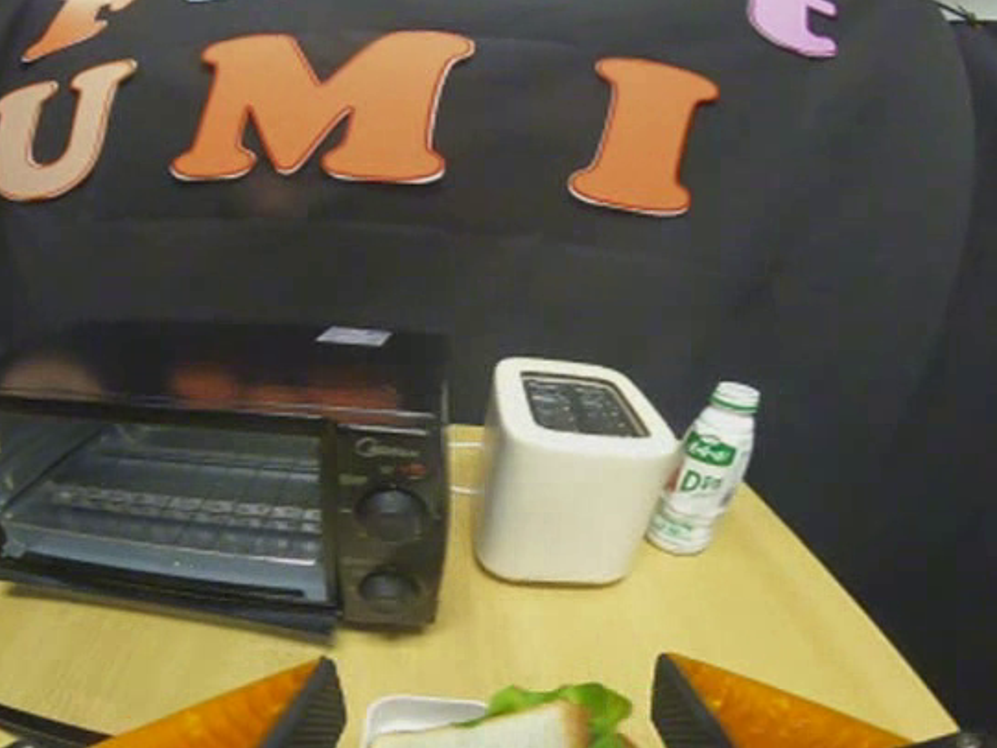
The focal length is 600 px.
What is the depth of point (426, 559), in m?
0.34
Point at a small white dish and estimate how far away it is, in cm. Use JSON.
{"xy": [408, 719], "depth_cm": 32.9}
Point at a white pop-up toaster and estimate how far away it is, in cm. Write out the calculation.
Pixel: (568, 476)
Endpoints: (487, 465), (666, 487)
Apparent size = sqrt((666 - 487)**2 + (487 - 465)**2) = 180 px
Real size ~ 12.9 cm
Depth = focal length * real size / apparent size = 600 * 12.9 / 180 = 43.0 cm
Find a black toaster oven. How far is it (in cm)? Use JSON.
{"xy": [209, 485], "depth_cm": 49.3}
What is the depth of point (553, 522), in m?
0.43
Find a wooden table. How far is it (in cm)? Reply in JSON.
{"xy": [577, 642], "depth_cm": 42.1}
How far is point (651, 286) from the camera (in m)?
0.79
